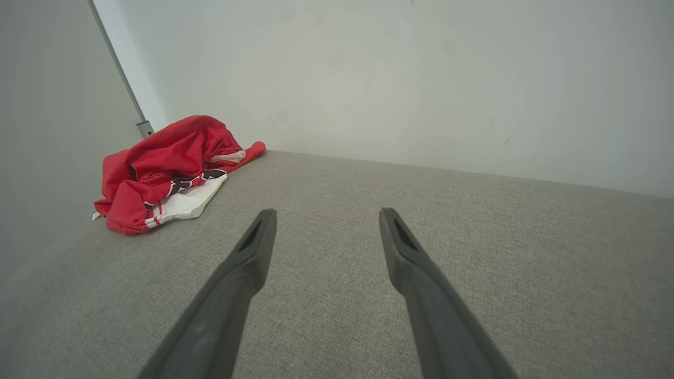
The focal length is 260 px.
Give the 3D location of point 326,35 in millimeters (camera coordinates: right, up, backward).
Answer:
(-21, 316, -532)

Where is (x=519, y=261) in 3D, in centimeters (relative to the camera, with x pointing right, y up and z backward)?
(14.9, -6.0, -20.7)

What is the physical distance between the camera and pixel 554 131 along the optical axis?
410mm

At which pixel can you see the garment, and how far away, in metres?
(168,168), 0.384 metres

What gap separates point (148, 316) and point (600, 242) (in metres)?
0.397

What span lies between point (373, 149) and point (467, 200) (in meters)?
0.325

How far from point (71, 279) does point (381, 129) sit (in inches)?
21.42

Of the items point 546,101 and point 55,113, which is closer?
point 546,101

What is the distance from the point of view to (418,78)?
47.8 cm

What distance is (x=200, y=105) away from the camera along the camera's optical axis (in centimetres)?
84.2

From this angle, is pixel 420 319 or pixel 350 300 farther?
pixel 350 300

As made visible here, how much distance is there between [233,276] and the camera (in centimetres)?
7.6

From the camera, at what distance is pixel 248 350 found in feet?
0.591

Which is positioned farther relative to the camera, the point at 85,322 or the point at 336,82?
the point at 336,82

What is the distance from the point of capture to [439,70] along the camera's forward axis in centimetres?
45.6

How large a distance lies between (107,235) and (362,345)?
0.377 metres

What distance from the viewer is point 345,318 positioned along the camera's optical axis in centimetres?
18.7

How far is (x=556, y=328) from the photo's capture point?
0.522ft
